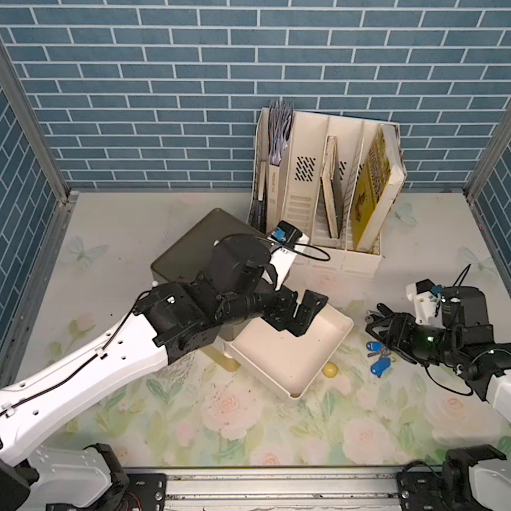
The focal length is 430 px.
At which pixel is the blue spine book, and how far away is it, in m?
(278, 141), 0.901 m
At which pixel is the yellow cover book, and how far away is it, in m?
(385, 176), 0.916 m
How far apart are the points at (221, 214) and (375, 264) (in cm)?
39.4
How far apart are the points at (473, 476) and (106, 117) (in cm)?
105.1
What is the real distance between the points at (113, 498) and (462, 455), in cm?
54.1
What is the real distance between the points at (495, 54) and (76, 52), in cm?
92.9
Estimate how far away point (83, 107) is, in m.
1.06
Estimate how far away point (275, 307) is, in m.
0.62
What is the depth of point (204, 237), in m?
0.87
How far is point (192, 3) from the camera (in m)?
0.87
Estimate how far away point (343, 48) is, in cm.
94.8
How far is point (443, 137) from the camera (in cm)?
113.5
